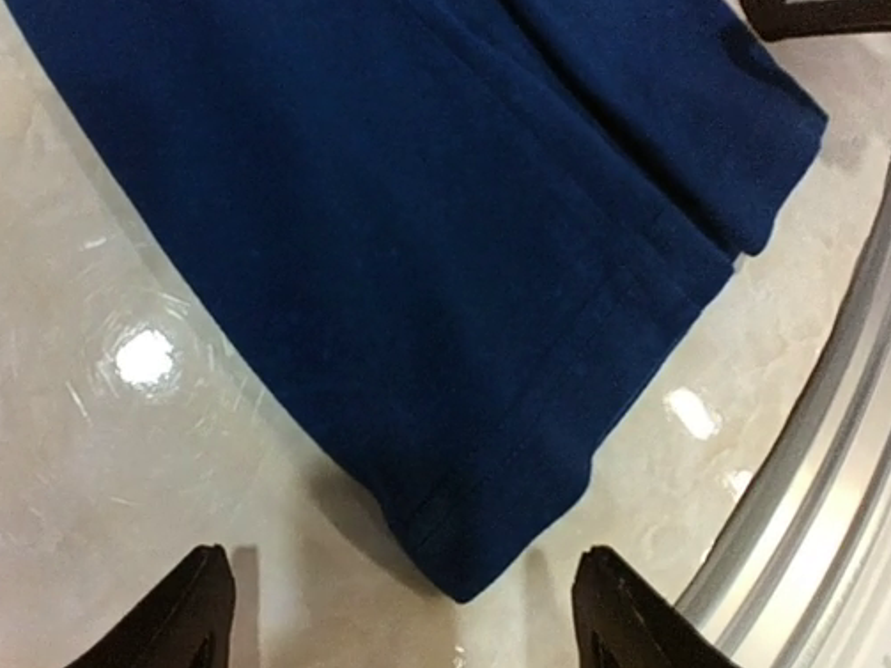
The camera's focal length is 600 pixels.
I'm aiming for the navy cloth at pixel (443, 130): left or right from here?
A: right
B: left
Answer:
A: right
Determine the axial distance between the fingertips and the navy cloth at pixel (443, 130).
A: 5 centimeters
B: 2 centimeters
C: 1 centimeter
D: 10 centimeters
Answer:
D: 10 centimeters
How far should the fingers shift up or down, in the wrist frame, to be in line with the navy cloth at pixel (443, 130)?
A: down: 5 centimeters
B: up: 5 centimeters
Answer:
B: up: 5 centimeters
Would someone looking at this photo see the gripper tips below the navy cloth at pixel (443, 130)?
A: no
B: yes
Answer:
B: yes
